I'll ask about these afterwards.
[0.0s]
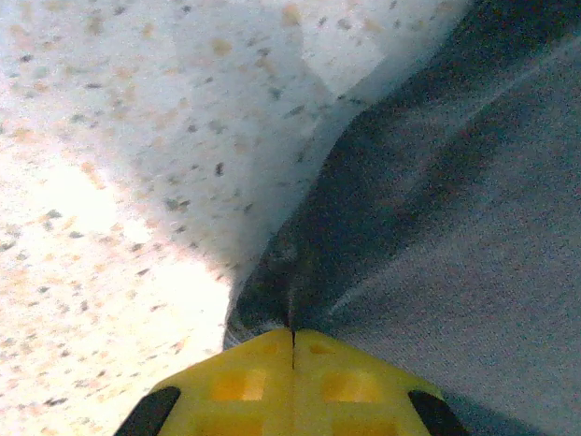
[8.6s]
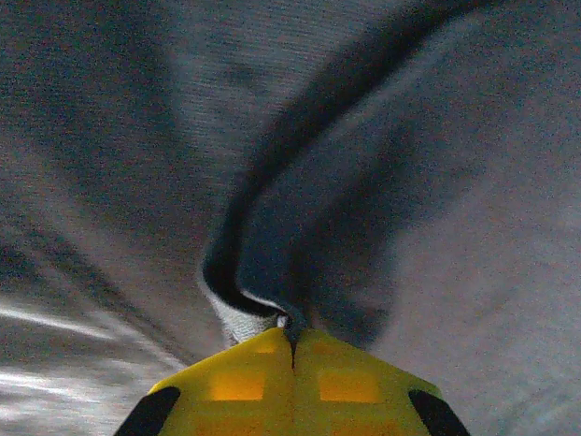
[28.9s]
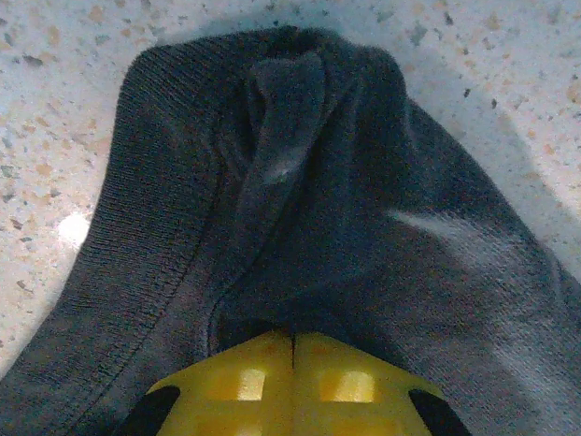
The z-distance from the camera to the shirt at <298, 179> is 7.6 centimeters.
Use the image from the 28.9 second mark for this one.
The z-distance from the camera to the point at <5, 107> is 7.6 centimeters.
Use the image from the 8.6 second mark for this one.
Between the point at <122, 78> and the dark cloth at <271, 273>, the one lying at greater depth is the dark cloth at <271, 273>.
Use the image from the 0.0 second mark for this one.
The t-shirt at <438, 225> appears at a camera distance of 10.2 centimeters.
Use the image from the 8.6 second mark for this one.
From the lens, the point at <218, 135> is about 9.1 centimeters away.
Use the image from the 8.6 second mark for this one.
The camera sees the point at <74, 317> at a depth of 10.8 centimeters.
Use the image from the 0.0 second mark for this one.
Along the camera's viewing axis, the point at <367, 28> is 8.4 centimeters out.
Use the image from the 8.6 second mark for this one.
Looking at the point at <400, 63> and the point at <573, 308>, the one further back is the point at <573, 308>.
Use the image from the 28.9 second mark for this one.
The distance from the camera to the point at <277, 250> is 8.3 centimeters.
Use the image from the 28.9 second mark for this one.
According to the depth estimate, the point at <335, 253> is 8.2 centimeters from the camera.
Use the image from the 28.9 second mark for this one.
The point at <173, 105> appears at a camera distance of 7.4 centimeters.
